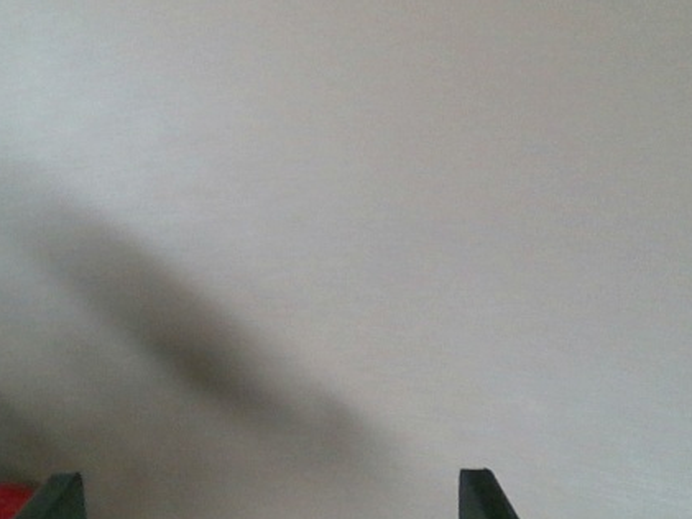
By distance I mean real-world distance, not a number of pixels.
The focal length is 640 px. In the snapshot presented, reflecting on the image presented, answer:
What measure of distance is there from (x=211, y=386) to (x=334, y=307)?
0.190 feet

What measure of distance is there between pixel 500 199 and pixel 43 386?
20.0 cm

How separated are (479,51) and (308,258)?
115mm

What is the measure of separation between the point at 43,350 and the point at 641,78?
0.27 metres

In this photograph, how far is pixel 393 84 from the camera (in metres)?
0.27

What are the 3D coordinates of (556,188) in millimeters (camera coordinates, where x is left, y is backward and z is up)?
(-85, -262, 29)

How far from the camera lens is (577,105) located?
26.7 cm

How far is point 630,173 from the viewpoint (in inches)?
10.34

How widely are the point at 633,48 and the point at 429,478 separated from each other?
0.20m

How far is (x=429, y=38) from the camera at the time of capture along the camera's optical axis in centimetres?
27.3

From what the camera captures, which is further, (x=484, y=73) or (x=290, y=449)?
(x=484, y=73)

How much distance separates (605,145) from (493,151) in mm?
46

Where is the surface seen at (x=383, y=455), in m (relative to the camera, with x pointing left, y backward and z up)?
(-0.014, -0.246, -0.075)

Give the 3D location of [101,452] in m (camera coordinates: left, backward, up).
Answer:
(0.097, -0.247, -0.076)

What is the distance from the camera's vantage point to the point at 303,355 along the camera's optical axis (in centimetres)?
25.2

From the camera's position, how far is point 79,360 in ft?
0.83

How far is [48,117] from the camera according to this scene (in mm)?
272

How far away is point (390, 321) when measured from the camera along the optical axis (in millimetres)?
254

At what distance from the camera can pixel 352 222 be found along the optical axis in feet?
0.85

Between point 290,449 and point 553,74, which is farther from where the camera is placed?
point 553,74
